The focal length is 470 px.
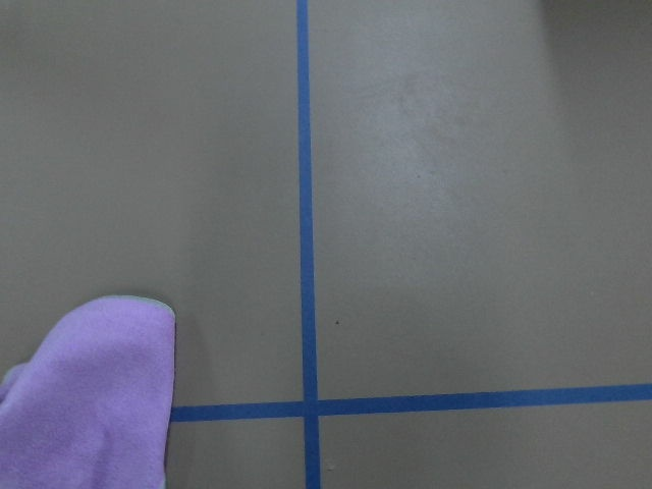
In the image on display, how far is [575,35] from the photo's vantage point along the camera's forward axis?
392mm

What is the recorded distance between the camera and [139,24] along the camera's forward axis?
441 mm

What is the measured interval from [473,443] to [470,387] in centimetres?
3.5

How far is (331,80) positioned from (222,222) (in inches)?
5.99

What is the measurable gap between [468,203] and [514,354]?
0.113 m

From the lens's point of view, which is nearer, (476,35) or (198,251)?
(198,251)

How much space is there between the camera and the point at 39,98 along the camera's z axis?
16.76 inches

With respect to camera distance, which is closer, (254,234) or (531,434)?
(531,434)

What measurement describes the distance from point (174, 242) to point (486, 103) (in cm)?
27.2

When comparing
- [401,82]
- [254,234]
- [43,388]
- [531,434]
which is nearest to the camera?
[43,388]

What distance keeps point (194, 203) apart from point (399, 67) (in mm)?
205

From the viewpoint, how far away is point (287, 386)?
0.327 m

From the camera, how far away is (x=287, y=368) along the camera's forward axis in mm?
331

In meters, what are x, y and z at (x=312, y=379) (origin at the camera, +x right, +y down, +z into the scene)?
(-0.010, 0.095, 0.327)

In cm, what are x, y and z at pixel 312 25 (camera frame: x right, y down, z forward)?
(-1.3, -19.4, 42.1)

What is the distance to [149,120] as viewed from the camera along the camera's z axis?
40.6cm

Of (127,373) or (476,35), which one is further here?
(476,35)

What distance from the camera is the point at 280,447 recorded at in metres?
0.316

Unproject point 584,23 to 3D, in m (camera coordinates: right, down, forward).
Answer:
(0.216, -0.184, 0.394)

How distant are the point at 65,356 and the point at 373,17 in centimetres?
35.9

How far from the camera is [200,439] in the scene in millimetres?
322

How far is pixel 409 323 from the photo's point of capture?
33.2 centimetres

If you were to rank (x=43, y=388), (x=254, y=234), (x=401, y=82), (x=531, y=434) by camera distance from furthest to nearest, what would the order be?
(x=401, y=82), (x=254, y=234), (x=531, y=434), (x=43, y=388)
